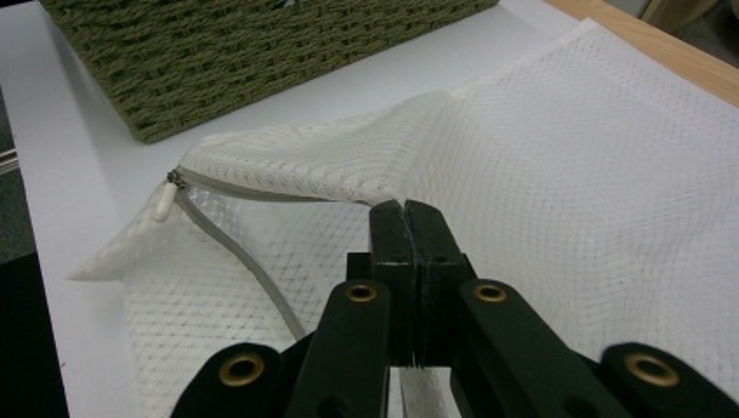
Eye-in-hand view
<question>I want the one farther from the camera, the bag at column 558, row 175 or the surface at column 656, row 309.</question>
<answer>bag at column 558, row 175</answer>
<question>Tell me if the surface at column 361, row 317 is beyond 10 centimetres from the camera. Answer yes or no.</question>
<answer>no</answer>
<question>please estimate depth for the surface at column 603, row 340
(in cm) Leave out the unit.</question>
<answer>20.6</answer>
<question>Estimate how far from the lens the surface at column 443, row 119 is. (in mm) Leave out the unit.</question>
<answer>293</answer>
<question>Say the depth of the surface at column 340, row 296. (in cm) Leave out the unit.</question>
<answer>7.1</answer>
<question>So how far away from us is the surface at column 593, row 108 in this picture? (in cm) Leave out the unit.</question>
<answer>31.0</answer>
